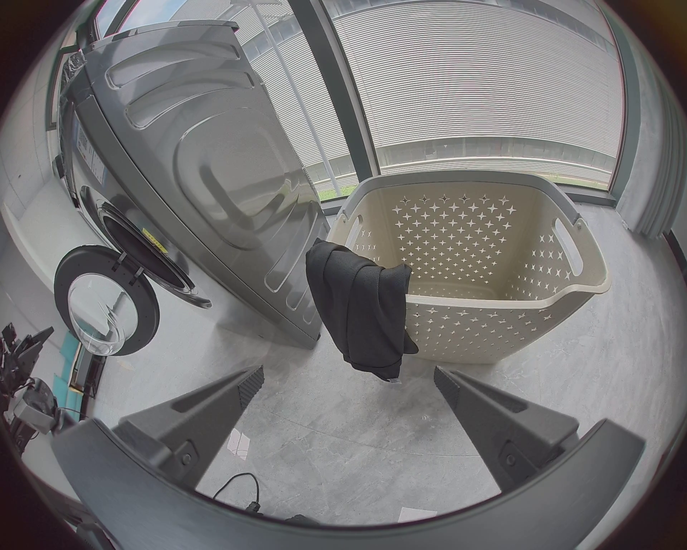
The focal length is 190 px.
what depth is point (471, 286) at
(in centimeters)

about 48.8 cm

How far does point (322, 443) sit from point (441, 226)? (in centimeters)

about 60.1 cm

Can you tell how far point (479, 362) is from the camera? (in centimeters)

about 35.1 cm

